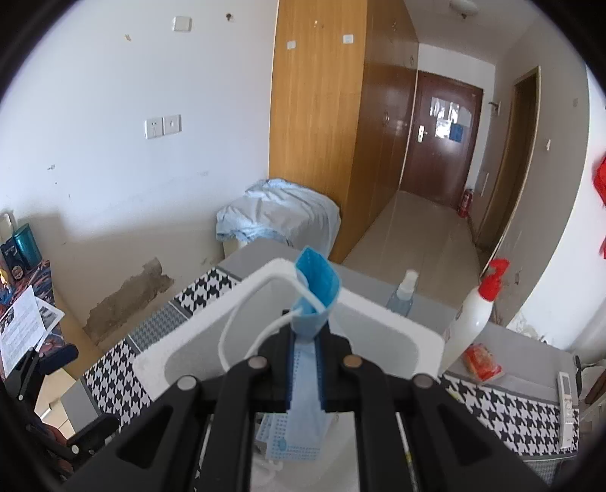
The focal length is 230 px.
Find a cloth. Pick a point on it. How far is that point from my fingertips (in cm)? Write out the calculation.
Where the fingertips would meet: at (305, 321), depth ~ 12.9 cm
Cloth: at (291, 214), depth ~ 119.8 cm
Forward = object depth - fingertip depth = 119.8 - 12.9 = 106.9 cm
Right of the fingertips ~ -6.4 cm
Down from the fingertips ~ -26.3 cm
Distance = sqrt(forward**2 + right**2 + down**2) = sqrt(106.9**2 + (-6.4)**2 + (-26.3)**2) = 110.3 cm
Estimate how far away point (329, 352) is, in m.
0.084
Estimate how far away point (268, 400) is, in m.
0.065
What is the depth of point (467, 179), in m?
2.727
